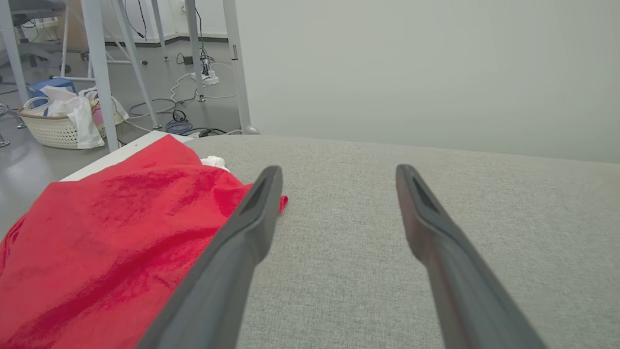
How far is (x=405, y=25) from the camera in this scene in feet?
1.820

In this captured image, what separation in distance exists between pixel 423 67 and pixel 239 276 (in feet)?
2.092

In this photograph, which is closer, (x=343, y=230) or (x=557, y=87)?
(x=343, y=230)

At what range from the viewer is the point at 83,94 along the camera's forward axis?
4.049 ft

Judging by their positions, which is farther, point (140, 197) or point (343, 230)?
point (343, 230)

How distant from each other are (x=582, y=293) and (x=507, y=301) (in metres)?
0.274

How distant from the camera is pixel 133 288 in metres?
0.240

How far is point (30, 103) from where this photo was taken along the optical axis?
1.196m

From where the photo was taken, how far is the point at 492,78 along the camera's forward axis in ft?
1.880

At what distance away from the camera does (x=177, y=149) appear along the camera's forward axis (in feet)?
1.083

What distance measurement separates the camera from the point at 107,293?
0.770ft

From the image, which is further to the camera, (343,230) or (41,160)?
(41,160)

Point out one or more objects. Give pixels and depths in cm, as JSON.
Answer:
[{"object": "garment", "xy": [96, 254], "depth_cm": 23.3}, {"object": "basket", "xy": [67, 123], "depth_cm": 111.1}]

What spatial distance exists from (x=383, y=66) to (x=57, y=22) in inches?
101.52

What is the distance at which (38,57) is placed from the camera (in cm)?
209.7

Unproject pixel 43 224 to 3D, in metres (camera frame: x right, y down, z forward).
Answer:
(-0.213, 0.040, 0.237)

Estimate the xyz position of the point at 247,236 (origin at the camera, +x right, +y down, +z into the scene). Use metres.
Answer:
(-0.016, 0.016, 0.077)

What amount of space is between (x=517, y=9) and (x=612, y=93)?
0.920 ft
